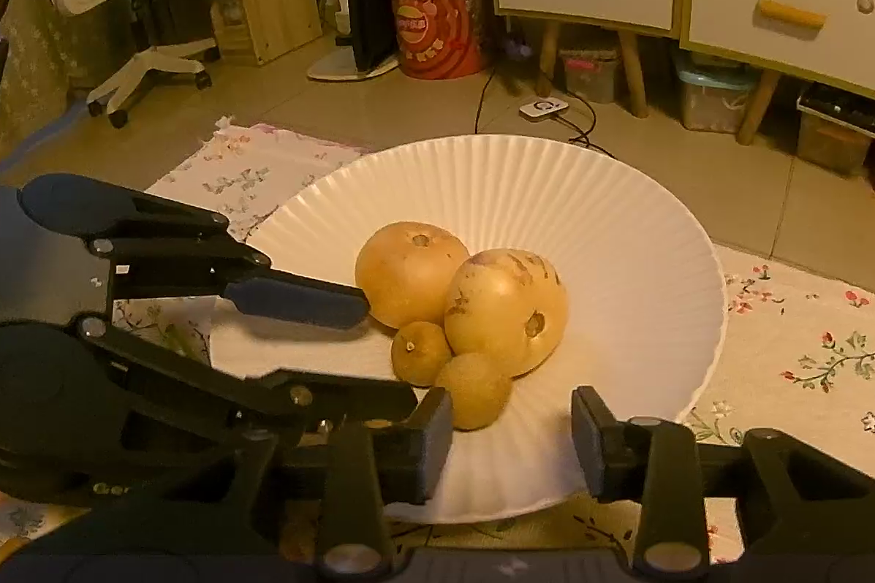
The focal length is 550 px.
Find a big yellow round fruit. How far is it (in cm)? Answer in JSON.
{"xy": [407, 264], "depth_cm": 21.8}
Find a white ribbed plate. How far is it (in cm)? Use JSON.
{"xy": [634, 261], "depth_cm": 23.8}
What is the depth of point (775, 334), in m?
0.229
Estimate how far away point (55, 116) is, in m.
1.411
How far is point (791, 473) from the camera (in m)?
0.076
